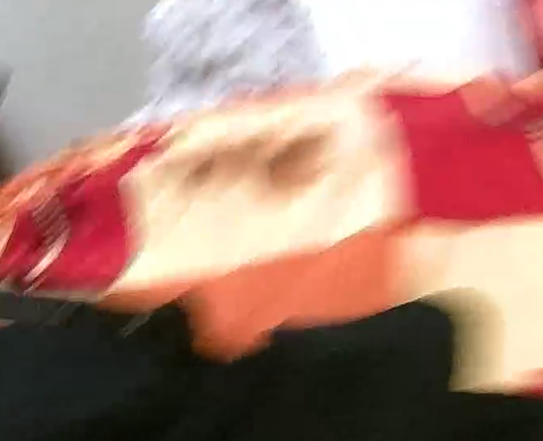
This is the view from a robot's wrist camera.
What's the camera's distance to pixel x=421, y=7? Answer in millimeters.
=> about 829 millimeters
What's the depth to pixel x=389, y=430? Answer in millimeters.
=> about 203 millimeters
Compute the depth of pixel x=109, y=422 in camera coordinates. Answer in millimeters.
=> about 241 millimeters
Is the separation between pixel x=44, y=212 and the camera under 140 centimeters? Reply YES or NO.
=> YES
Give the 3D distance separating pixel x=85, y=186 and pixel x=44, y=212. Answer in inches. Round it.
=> about 3 inches
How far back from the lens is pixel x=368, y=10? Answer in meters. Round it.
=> about 0.87 meters
